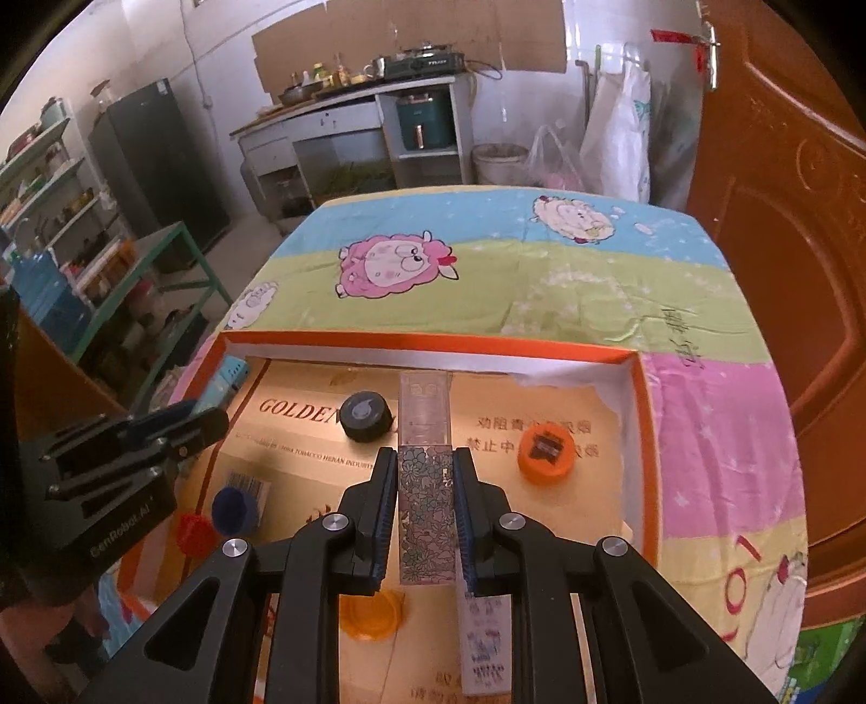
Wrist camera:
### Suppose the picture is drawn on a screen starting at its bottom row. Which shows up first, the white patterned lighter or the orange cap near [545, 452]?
the white patterned lighter

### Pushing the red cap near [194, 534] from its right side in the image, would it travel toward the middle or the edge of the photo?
the edge

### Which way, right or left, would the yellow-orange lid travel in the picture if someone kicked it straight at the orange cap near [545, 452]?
right

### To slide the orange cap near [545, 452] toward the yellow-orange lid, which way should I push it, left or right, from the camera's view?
left

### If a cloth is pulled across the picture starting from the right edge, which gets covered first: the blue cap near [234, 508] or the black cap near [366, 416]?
the black cap

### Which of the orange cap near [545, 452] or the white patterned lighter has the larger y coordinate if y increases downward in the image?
the white patterned lighter

